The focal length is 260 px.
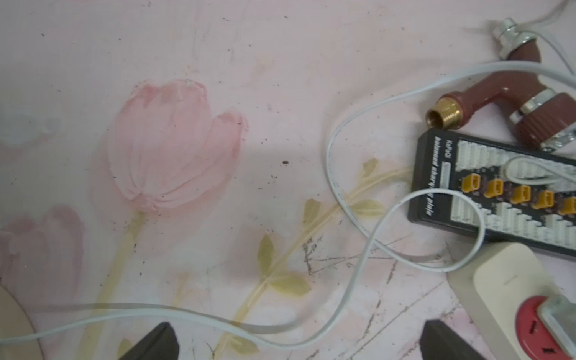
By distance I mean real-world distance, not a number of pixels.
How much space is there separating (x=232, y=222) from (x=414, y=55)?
0.21 metres

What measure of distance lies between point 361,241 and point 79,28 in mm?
303

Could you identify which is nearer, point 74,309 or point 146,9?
point 74,309

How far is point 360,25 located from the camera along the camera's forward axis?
23.6 centimetres

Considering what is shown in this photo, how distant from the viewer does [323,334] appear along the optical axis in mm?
175

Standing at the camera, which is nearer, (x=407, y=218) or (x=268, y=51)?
(x=407, y=218)

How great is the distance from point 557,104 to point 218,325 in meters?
0.28

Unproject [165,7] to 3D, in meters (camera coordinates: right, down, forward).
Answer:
(-0.112, -0.148, 0.249)

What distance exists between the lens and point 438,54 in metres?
0.23

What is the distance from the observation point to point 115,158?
0.706ft

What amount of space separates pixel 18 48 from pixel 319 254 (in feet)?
1.02

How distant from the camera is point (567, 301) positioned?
142mm

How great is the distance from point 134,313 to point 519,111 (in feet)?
1.03

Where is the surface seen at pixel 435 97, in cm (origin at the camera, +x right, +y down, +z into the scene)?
(12.6, -6.6, 21.6)

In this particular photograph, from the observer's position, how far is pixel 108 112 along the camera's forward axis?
0.740ft

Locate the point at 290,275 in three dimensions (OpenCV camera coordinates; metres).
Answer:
(0.002, 0.066, 0.187)

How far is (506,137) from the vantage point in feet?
0.67

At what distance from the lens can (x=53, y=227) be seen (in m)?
0.20

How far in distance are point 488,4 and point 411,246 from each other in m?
0.23

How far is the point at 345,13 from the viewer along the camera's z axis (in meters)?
0.24

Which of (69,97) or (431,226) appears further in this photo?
(69,97)
